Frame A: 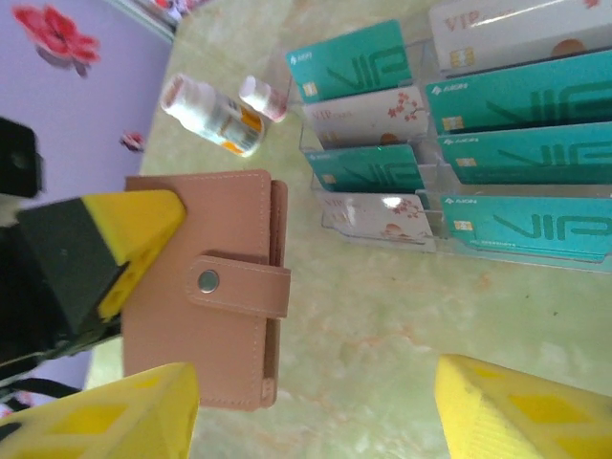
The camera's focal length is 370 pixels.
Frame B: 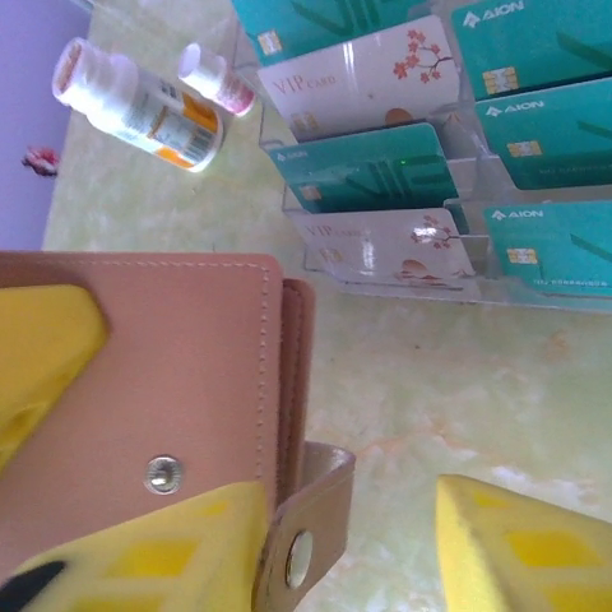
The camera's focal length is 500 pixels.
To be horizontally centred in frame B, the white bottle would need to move right.
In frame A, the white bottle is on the left.
